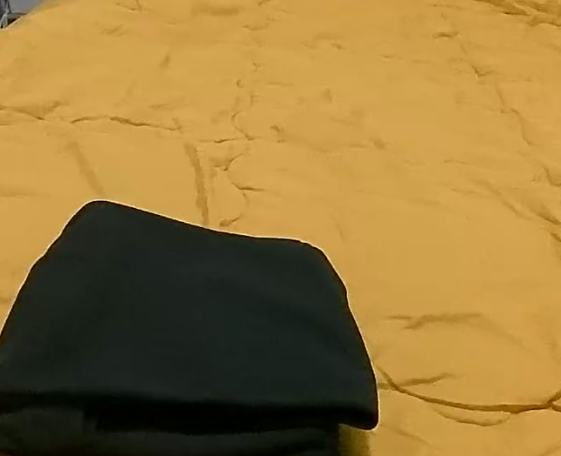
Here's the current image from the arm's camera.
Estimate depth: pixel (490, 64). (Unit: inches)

~38.0 inches

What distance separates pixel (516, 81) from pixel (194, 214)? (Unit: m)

~0.600 metres

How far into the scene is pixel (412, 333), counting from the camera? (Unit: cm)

~44.4 centimetres

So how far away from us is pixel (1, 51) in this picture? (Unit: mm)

~789 millimetres

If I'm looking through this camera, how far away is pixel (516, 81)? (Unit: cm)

~91.6 centimetres

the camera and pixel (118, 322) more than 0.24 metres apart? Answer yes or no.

Yes

